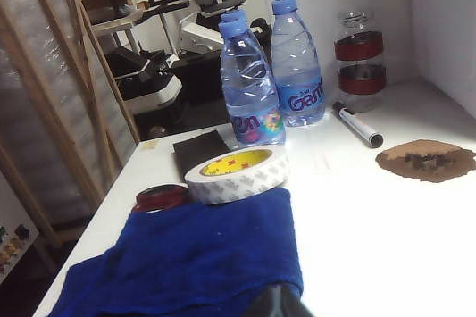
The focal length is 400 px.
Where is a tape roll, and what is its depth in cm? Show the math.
Position in the image: (238, 174)
Opposite edges: (189, 189), (288, 160)
Apparent size = sqrt((288 - 189)^2 + (189 - 160)^2) = 103 px
Real size ≈ 11.1 cm
Distance from the camera = focal length * real size / apparent size = 400 * 11.1 / 103 = 43.1 cm
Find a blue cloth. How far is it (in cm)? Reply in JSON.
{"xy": [146, 307], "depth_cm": 31.6}
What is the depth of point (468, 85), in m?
0.46
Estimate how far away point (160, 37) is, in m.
3.78
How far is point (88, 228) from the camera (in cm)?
47.4
